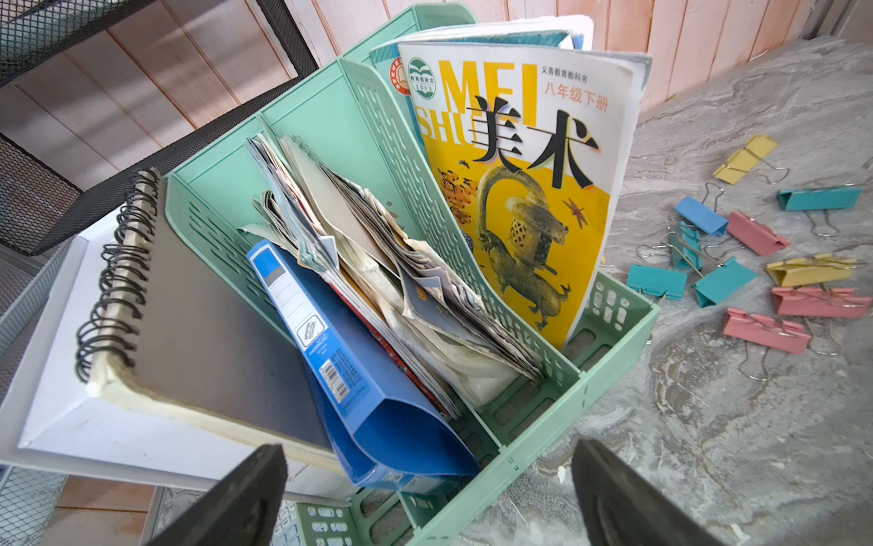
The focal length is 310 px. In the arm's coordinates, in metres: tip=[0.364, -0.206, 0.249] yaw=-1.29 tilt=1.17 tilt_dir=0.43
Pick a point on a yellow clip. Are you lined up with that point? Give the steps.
Yellow clip: at (789, 275)
Where the gripper would land if lowered vertically: (516, 508)
Gap right in the image: about 0.283 m
Gap up in the image: about 0.162 m
Image right, in the arm's axes = (cos(yaw), sin(yaw)) = (cos(-1.29), sin(-1.29)) = (0.277, -0.961)
Image up, in the arm's axes = (-sin(yaw), cos(yaw)) = (0.961, 0.277)
Move = gap right * image right + gap up * image up = 0.283 * (0.277, -0.961) + 0.162 * (0.961, 0.277) = (0.234, -0.227) m
Target = tip + move = (0.364, -0.206) + (0.234, -0.227) = (0.598, -0.433) m
Length of the move = sqrt(0.234^2 + (-0.227)^2) = 0.326 m
Lined up (within 0.02 m)? 0.326 >= 0.02, so no
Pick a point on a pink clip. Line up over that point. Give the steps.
Pink clip: at (753, 234)
Where the gripper would land if lowered vertically: (516, 508)
Gap right in the image: about 0.282 m
Gap up in the image: about 0.213 m
Image right, in the arm's axes = (cos(yaw), sin(yaw)) = (cos(-1.29), sin(-1.29)) = (0.277, -0.961)
Image up, in the arm's axes = (-sin(yaw), cos(yaw)) = (0.961, 0.277)
Move = gap right * image right + gap up * image up = 0.282 * (0.277, -0.961) + 0.213 * (0.961, 0.277) = (0.283, -0.212) m
Target = tip + move = (0.364, -0.206) + (0.283, -0.212) = (0.647, -0.418) m
Length of the move = sqrt(0.283^2 + (-0.212)^2) = 0.354 m
Lined up already (within 0.02 m)? 0.354 >= 0.02, so no
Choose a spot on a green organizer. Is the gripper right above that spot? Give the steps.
Green organizer: at (341, 110)
Where the gripper would land if lowered vertically: (516, 508)
Gap right in the image: about -0.082 m
Gap up in the image: about 0.262 m
Image right, in the arm's axes = (cos(yaw), sin(yaw)) = (cos(-1.29), sin(-1.29)) = (0.277, -0.961)
Image up, in the arm's axes = (-sin(yaw), cos(yaw)) = (0.961, 0.277)
Move = gap right * image right + gap up * image up = -0.082 * (0.277, -0.961) + 0.262 * (0.961, 0.277) = (0.229, 0.151) m
Target = tip + move = (0.364, -0.206) + (0.229, 0.151) = (0.593, -0.055) m
Length of the move = sqrt(0.229^2 + 0.151^2) = 0.274 m
Lined up (within 0.02 m)? 0.274 >= 0.02, so no
